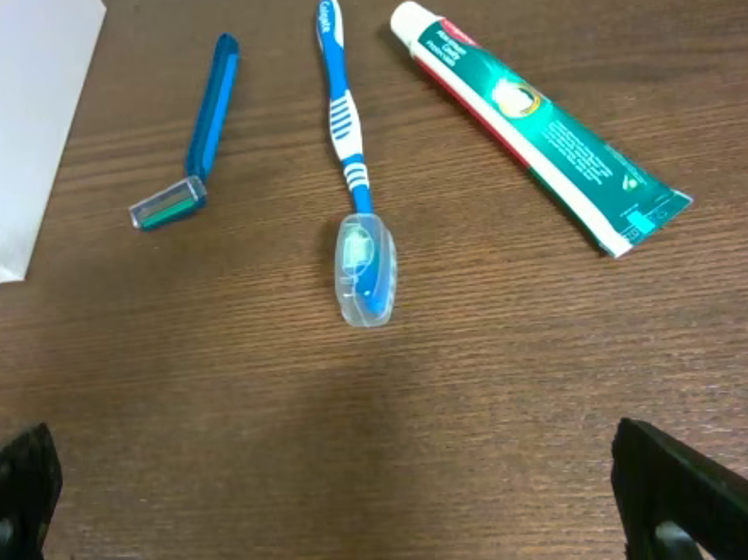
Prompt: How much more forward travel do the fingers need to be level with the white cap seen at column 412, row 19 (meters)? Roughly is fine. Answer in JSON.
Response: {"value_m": 0.19}

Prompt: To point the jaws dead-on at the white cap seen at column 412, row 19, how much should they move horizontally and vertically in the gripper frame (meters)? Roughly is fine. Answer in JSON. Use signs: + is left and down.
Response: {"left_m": -0.04, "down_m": -0.06}

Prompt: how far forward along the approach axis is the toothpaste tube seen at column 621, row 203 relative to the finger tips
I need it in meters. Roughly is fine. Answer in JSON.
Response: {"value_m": 0.11}

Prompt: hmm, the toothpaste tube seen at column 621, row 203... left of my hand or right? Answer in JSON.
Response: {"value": "right"}

